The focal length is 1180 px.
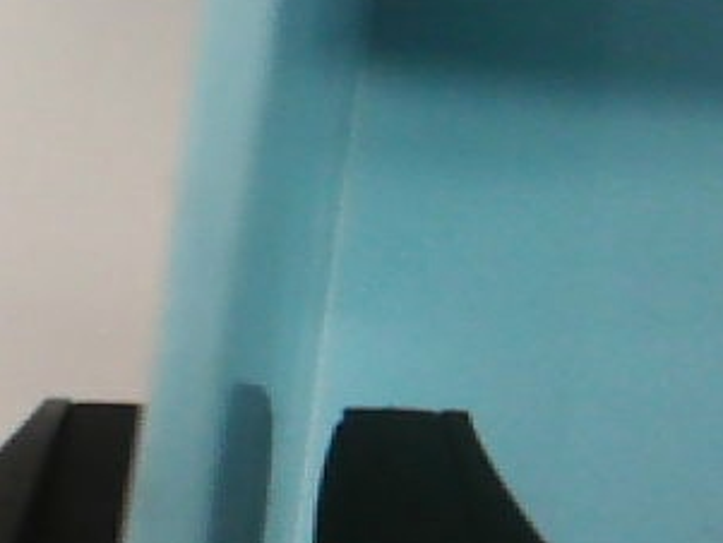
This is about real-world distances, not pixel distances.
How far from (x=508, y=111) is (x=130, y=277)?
0.277 feet

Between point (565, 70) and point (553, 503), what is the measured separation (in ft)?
0.247

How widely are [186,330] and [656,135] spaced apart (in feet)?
0.280

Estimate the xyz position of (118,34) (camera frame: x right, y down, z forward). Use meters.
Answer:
(-0.050, -0.049, 0.240)

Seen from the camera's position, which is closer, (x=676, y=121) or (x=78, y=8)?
(x=676, y=121)

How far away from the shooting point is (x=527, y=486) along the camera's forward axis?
0.215 metres

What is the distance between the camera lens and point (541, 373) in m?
0.213

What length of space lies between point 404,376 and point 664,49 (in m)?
0.071

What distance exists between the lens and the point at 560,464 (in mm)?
214

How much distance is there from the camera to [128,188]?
241 millimetres

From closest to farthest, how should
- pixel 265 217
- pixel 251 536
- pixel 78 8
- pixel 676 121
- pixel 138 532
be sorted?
pixel 138 532
pixel 251 536
pixel 265 217
pixel 676 121
pixel 78 8

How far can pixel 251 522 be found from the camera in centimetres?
12.8

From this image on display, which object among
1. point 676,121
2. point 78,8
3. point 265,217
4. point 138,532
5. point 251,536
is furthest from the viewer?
point 78,8

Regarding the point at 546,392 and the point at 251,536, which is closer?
the point at 251,536

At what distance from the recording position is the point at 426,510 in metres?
0.097

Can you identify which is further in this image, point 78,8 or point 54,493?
point 78,8

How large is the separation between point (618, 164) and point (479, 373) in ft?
0.142

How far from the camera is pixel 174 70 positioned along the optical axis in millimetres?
240

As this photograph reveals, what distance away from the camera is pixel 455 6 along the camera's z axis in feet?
0.699

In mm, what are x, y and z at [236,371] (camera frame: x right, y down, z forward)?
(-13, 10, 122)

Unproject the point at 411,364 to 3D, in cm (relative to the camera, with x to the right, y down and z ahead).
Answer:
(0.9, 1.7, 21.5)

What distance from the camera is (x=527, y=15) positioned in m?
0.208

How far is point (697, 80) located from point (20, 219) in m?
0.133
